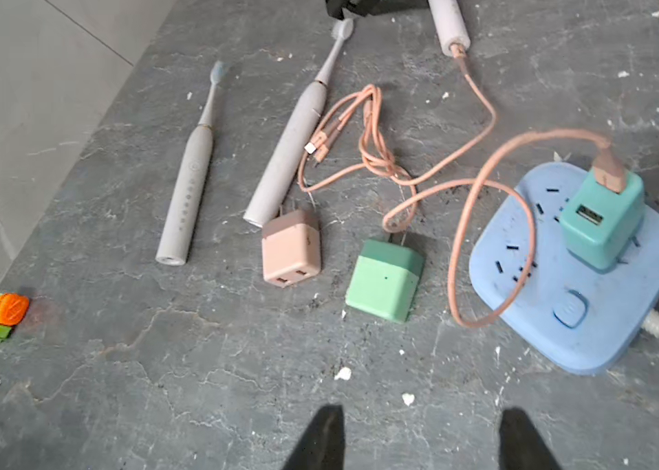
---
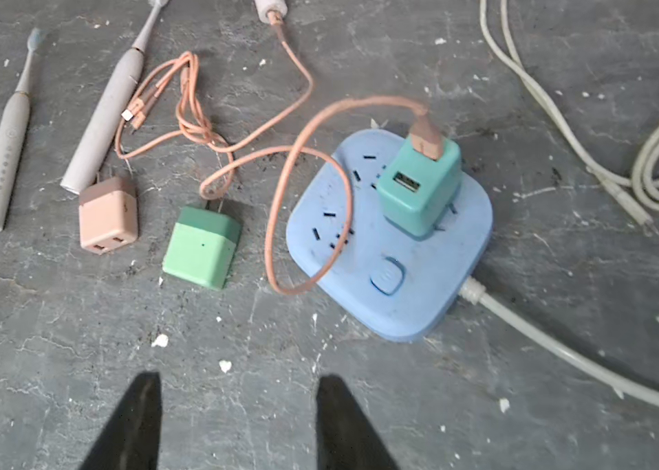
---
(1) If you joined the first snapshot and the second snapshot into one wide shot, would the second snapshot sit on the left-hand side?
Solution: no
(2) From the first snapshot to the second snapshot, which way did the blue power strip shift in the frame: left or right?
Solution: left
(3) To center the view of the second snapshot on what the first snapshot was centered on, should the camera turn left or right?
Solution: left
